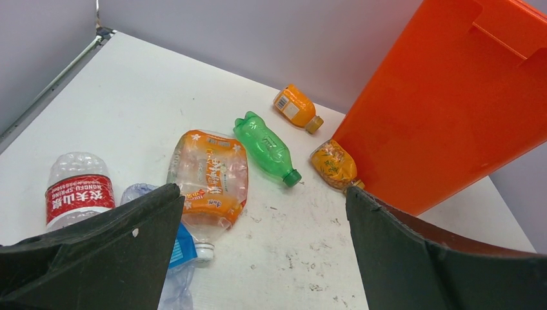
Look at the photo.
What is the true 3D distance from the spot at pixel (437, 265) to the spot at pixel (266, 52)? 0.654m
Find the distance between the spot at pixel (328, 186) and the camera. 0.563m
Relative to the camera, is the spot at pixel (174, 159) farther off than the spot at pixel (437, 265)? Reply YES or NO. YES
